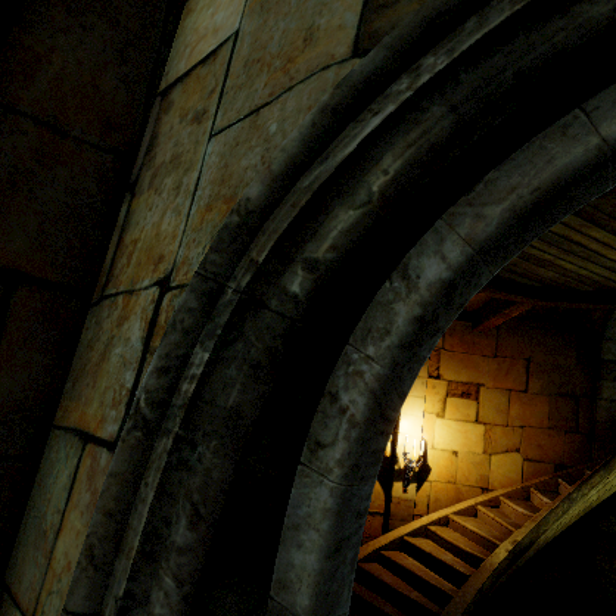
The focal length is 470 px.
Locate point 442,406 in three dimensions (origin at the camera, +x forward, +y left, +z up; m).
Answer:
(8.95, -2.60, -1.91)

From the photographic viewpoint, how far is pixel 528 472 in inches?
337

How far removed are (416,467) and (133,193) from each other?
798 cm

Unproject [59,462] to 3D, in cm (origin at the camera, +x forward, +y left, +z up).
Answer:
(141, 75, -47)

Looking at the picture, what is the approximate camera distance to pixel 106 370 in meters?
1.37

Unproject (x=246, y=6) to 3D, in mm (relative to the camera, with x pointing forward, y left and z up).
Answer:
(1531, 190, 932)

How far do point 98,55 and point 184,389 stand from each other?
147 cm

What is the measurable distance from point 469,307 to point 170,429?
8955 mm

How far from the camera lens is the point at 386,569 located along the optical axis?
7.41m

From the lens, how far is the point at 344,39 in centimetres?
107

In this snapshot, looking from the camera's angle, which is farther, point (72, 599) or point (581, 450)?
point (581, 450)

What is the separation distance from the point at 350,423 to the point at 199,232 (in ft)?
2.09

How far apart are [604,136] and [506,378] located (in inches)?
356

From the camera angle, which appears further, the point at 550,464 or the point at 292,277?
the point at 550,464

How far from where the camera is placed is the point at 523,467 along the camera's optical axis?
28.2 ft

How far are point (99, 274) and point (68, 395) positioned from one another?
1.44 feet

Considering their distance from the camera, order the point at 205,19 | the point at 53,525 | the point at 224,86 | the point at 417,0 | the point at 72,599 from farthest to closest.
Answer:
the point at 205,19
the point at 224,86
the point at 53,525
the point at 417,0
the point at 72,599

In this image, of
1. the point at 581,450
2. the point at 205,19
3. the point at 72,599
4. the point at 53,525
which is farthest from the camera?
the point at 581,450

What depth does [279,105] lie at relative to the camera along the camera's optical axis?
1171 mm

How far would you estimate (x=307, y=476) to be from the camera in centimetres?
100

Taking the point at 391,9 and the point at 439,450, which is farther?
the point at 439,450

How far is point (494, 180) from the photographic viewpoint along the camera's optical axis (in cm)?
94

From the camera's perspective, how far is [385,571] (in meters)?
7.32
